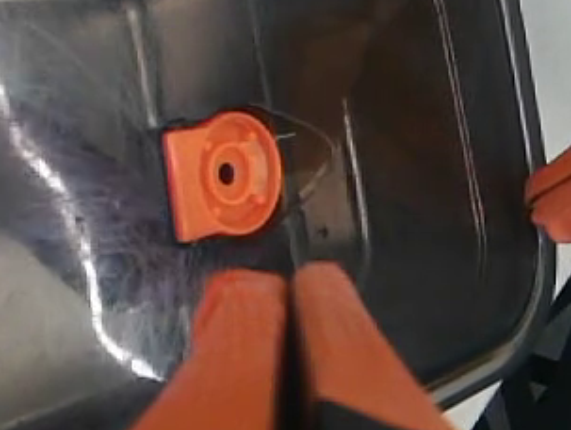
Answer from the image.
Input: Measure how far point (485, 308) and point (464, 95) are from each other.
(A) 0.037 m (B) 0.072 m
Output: B
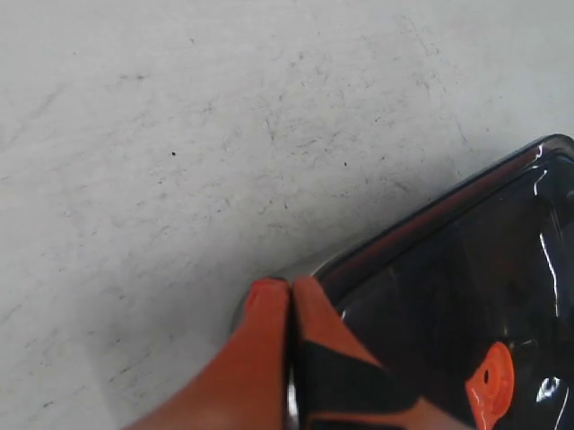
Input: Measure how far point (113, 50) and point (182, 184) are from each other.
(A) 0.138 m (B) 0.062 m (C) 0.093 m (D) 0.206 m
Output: B
